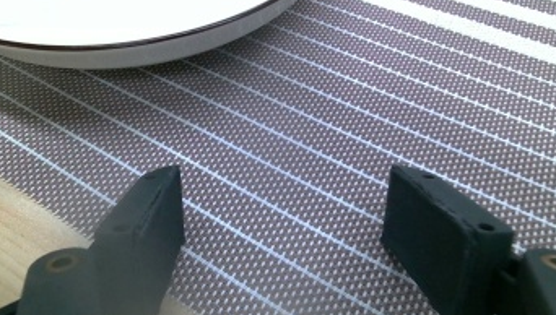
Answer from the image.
the surface at (191, 83) depth (from camera) (m) = 0.14
the surface at (239, 231) depth (from camera) (m) = 0.11
the surface at (402, 135) depth (from camera) (m) = 0.13
the surface at (371, 23) depth (from camera) (m) = 0.16
the surface at (187, 216) depth (from camera) (m) = 0.11
the surface at (54, 116) depth (from camera) (m) = 0.13
